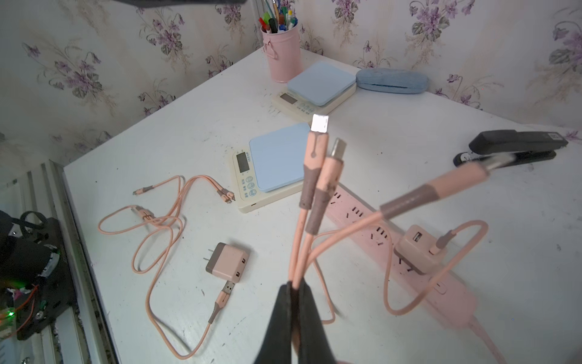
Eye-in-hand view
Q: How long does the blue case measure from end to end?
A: 15.5 cm
